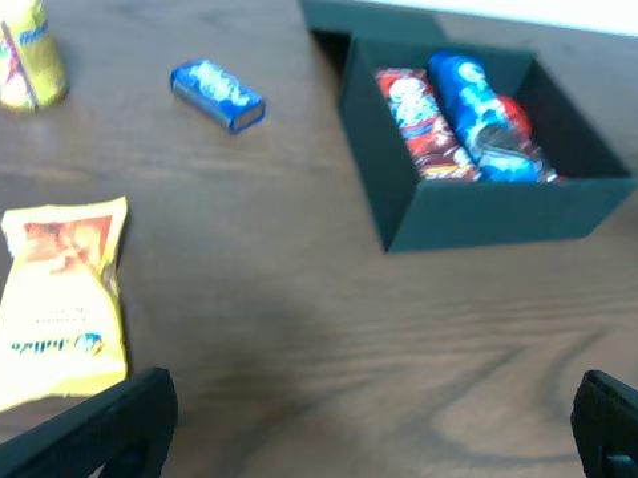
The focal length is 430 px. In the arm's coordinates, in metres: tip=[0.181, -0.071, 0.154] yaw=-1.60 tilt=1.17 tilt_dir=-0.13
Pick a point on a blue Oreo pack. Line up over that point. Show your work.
Blue Oreo pack: at (204, 85)
Where the gripper would land: below the picture
Gap right in the picture ~ -0.117 m
Gap up in the picture ~ 0.303 m
Picture right, in the arm's axes = (cos(yaw), sin(yaw)) = (cos(-1.60), sin(-1.60)) = (-0.029, -1.000)
Picture up, in the arm's axes = (-sin(yaw), cos(yaw)) = (1.000, -0.029)
Move = gap right * picture right + gap up * picture up = -0.117 * (-0.029, -1.000) + 0.303 * (1.000, -0.029) = (0.306, 0.108) m
Goal = tip + move = (0.181, -0.071) + (0.306, 0.108) = (0.487, 0.037) m
Distance to move = sqrt(0.306**2 + 0.108**2) = 0.324 m
Lined up before moving (within 0.02 m)? 0.324 >= 0.02, so no
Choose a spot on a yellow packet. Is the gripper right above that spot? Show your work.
Yellow packet: at (56, 353)
Where the gripper would land: below the picture
Gap right in the picture ~ -0.128 m
Gap up in the picture ~ 0.057 m
Picture right, in the arm's axes = (cos(yaw), sin(yaw)) = (cos(-1.60), sin(-1.60)) = (-0.029, -1.000)
Picture up, in the arm's axes = (-sin(yaw), cos(yaw)) = (1.000, -0.029)
Move = gap right * picture right + gap up * picture up = -0.128 * (-0.029, -1.000) + 0.057 * (1.000, -0.029) = (0.061, 0.126) m
Goal = tip + move = (0.181, -0.071) + (0.061, 0.126) = (0.242, 0.055) m
Distance to move = sqrt(0.061**2 + 0.126**2) = 0.140 m
Lined up (within 0.02 m)? 0.140 >= 0.02, so no
